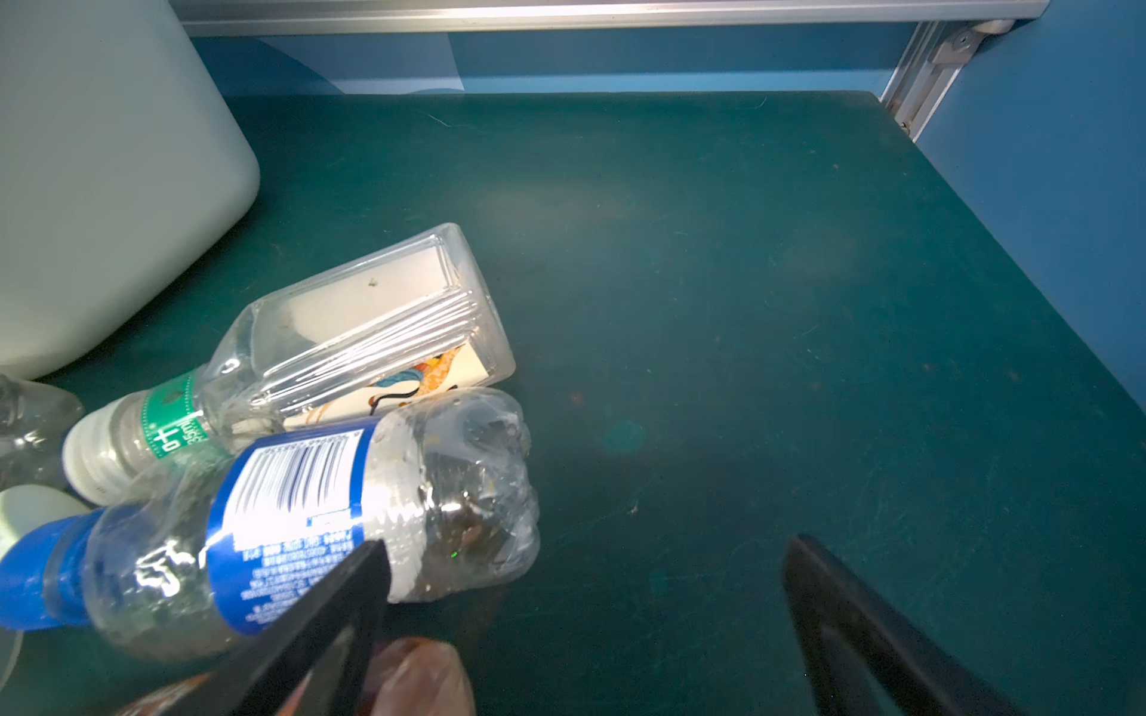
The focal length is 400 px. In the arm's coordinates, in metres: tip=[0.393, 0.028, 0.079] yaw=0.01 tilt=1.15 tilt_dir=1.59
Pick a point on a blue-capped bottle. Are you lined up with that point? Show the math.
Blue-capped bottle: pixel (279, 496)
Where the gripper would land if lowered straight down: (577, 600)
Gap right in the image ≈ -0.084 m
Gap up in the image ≈ 0.018 m
Image right, in the arm's axes = (cos(yaw), sin(yaw)) = (cos(0.01), sin(0.01)) = (1.000, 0.010)
Image up, in the arm's axes = (-sin(yaw), cos(yaw)) = (-0.010, 1.000)
Move = gap right × image right + gap up × image up = -0.084 × (1.000, 0.010) + 0.018 × (-0.010, 1.000) = (-0.084, 0.017) m
Goal = tip + move = (0.393, 0.028) + (-0.084, 0.017) = (0.309, 0.045) m
Distance to move = √((-0.084)² + 0.017²) = 0.086 m
Lined up (within 0.02 m)? 0.086 ≥ 0.02, so no
